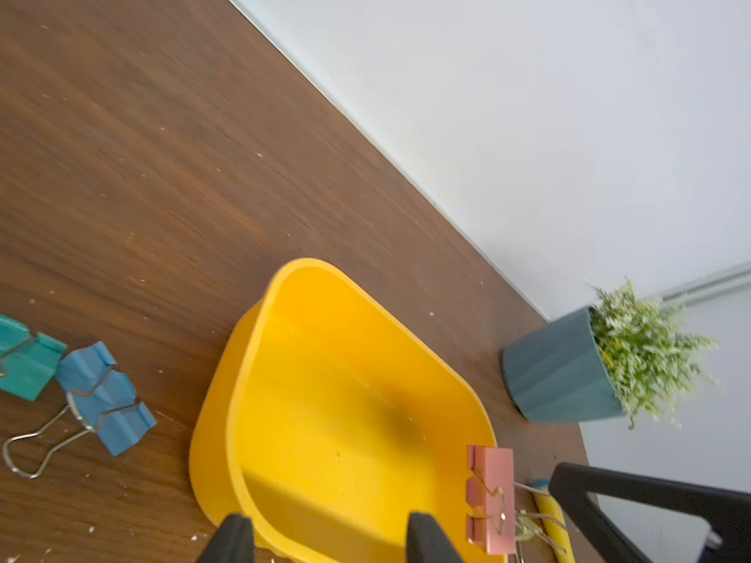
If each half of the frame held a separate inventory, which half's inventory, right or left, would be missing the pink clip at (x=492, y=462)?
left
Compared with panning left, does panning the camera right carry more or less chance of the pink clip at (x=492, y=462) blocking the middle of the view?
more
